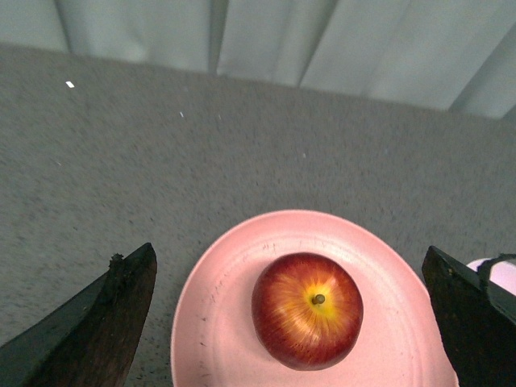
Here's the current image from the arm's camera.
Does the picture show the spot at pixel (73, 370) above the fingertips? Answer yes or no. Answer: No.
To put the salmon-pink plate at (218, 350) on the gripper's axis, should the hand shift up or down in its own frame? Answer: Down.
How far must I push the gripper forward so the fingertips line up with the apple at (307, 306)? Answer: 6.6 cm.
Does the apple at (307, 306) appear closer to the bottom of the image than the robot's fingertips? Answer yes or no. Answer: Yes.
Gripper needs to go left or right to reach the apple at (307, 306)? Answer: Right.
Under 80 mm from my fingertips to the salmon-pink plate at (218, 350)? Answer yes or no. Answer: No.
